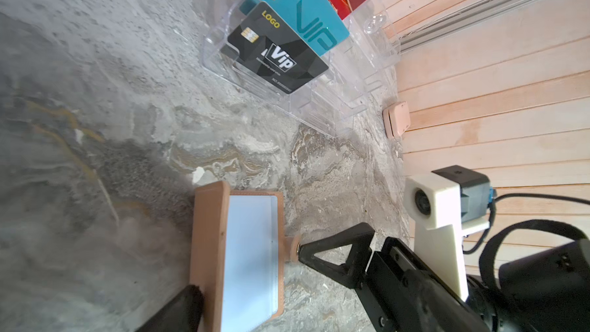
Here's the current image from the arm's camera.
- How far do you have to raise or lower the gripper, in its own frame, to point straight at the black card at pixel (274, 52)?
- 8.5 cm up.
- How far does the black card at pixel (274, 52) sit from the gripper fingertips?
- 16.8 cm.
